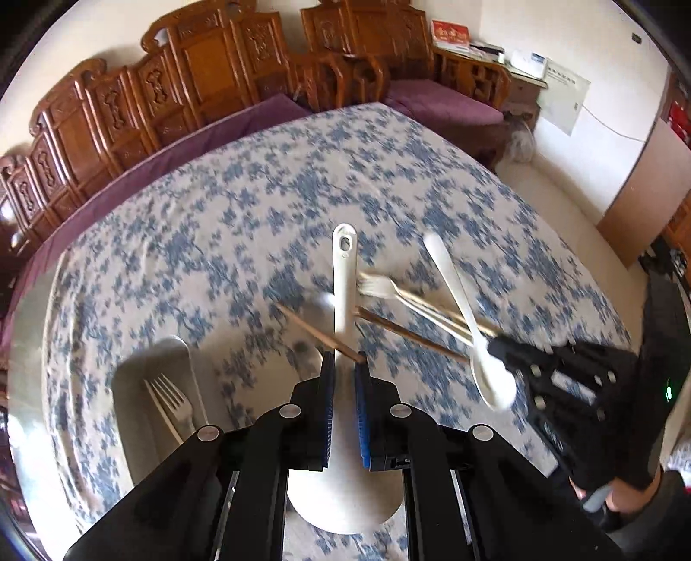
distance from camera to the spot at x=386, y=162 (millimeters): 427
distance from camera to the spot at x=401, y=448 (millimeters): 69
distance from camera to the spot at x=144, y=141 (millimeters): 770
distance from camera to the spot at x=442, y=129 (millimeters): 772
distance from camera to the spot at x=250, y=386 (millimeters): 250
